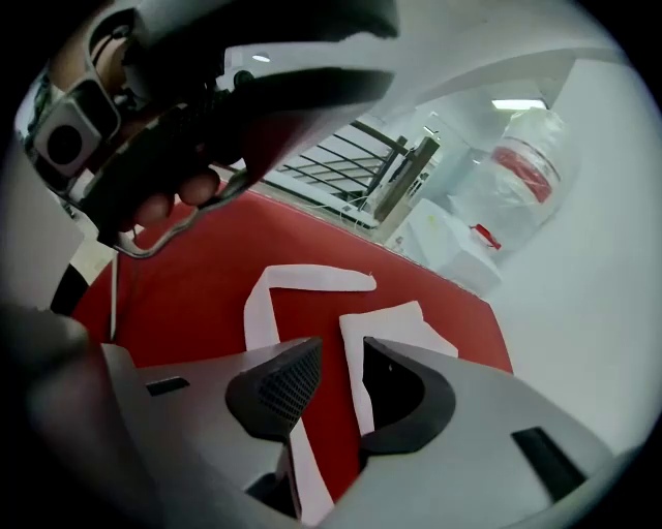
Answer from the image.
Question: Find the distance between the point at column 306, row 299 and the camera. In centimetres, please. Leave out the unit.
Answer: 14.8

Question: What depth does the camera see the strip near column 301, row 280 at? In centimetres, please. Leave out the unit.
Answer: 15.0

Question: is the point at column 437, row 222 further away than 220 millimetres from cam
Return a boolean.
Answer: true

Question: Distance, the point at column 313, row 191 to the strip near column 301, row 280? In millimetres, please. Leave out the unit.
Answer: 1765

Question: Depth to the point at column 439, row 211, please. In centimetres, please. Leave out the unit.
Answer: 39.9

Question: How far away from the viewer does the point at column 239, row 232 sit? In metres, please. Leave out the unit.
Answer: 0.160

